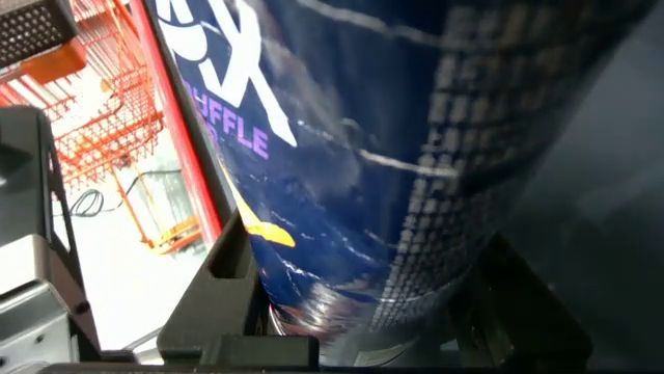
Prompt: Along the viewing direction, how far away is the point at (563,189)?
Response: ~8.0 inches.

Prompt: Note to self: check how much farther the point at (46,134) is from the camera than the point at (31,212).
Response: ~2.7 inches.

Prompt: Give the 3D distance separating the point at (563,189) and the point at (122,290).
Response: ~49.8 inches.

